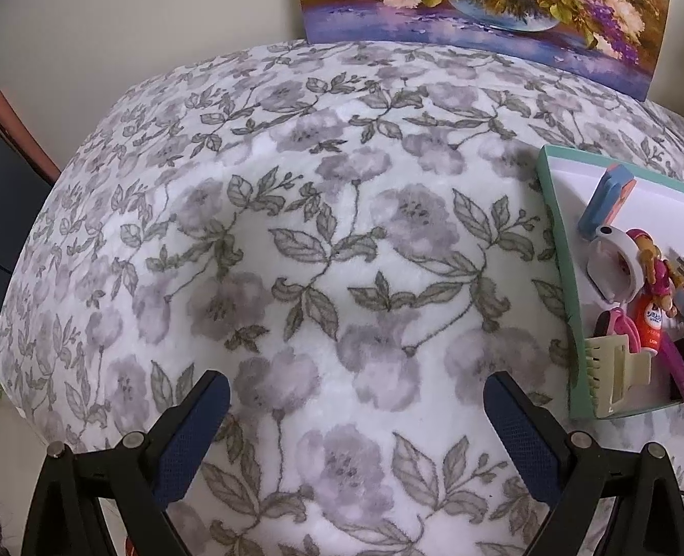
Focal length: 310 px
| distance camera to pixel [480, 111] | 28.7 centimeters |
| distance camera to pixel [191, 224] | 28.2 centimeters |
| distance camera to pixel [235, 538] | 16.1 centimeters |
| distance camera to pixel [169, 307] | 24.9 centimeters |
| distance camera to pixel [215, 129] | 34.6 centimeters |
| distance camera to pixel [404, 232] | 24.1 centimeters |
